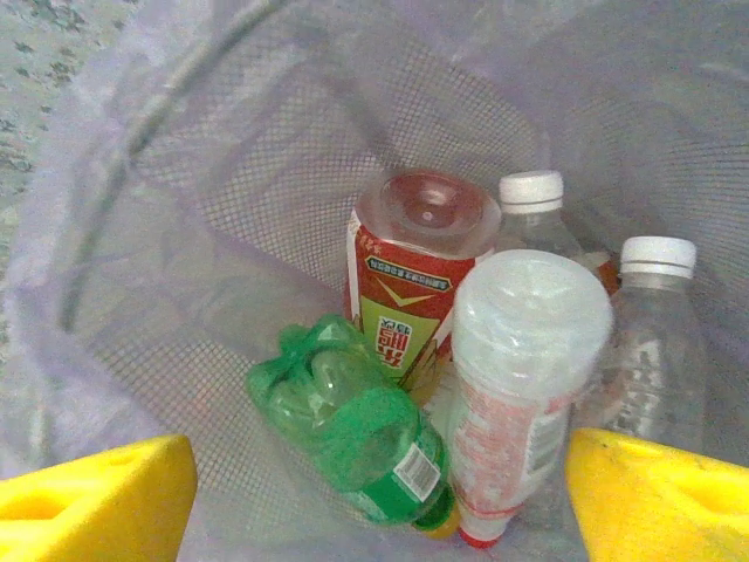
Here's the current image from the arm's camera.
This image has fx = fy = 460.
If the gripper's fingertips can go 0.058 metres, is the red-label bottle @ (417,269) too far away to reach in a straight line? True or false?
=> True.
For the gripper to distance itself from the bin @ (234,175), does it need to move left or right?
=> Right.
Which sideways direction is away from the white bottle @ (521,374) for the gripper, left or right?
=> Left.
